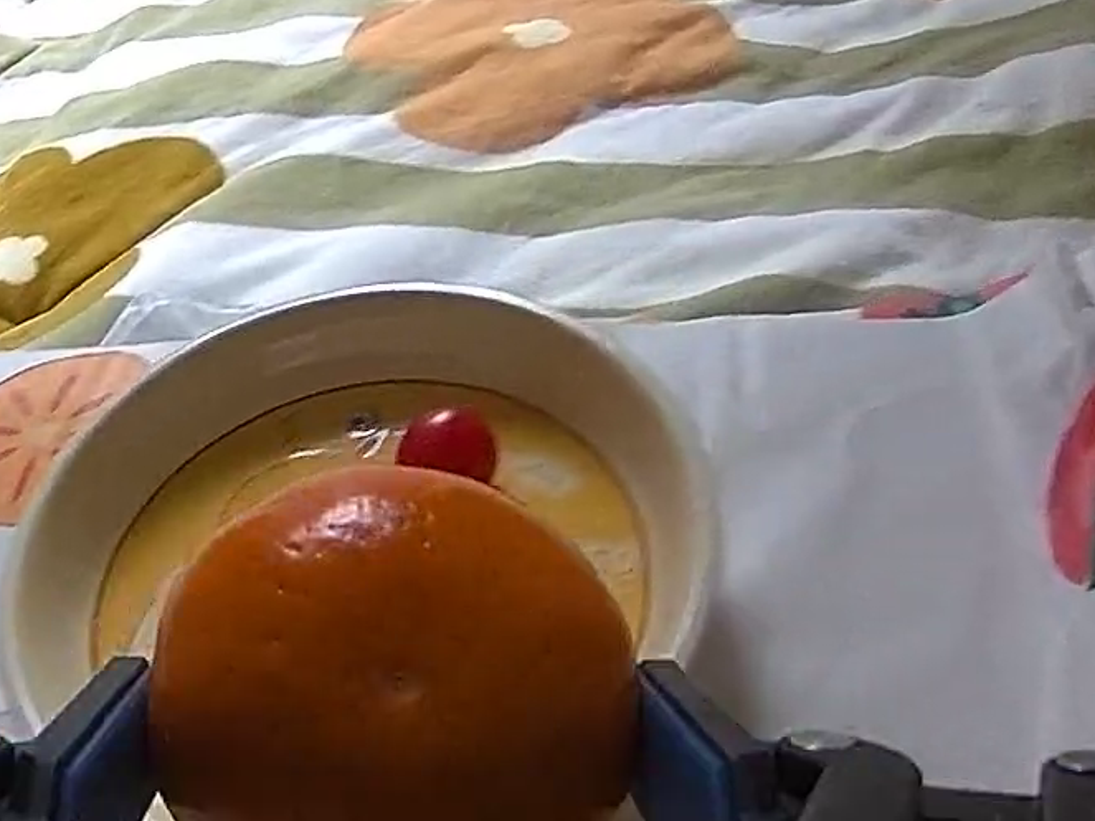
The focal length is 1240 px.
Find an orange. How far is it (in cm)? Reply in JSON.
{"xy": [390, 676], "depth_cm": 11.8}
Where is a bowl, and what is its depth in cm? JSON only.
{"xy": [390, 334], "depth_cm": 40.6}
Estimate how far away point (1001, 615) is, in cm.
30.8
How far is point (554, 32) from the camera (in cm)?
90.1
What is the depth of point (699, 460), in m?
0.329
